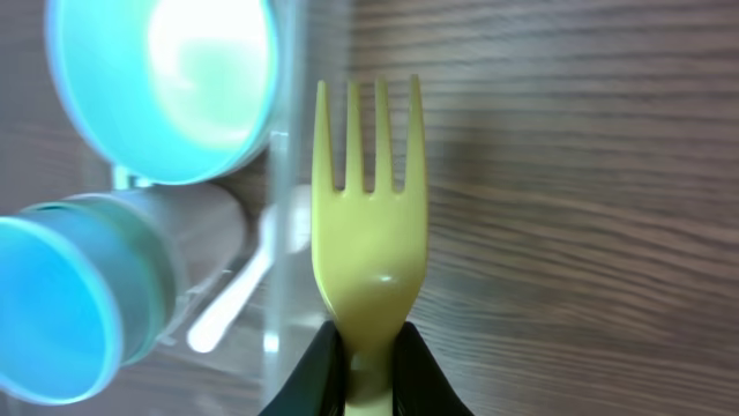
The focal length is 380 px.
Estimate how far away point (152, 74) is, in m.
0.22
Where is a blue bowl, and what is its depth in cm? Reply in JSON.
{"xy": [163, 64], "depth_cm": 21.7}
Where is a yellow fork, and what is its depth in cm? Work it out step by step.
Location: (371, 225)
Edges: (312, 246), (426, 246)
Span in the image = 426 − 312 = 114 px
True span ≈ 2.6 cm
Distance = focal length × true span ÷ span in the image = 380 × 2.6 ÷ 114 = 8.7 cm
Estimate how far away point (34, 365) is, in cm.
15.6
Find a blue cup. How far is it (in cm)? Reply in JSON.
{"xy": [86, 273], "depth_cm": 13.2}
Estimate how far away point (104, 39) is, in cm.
19.7
